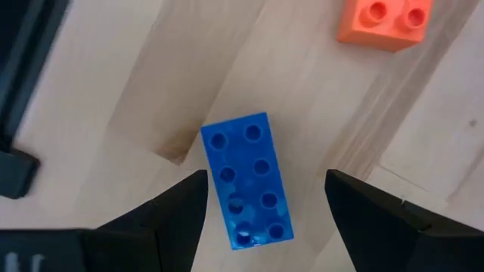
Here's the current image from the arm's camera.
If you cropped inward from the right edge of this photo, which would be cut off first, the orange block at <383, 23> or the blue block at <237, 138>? the orange block
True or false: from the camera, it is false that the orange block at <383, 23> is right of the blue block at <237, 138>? false
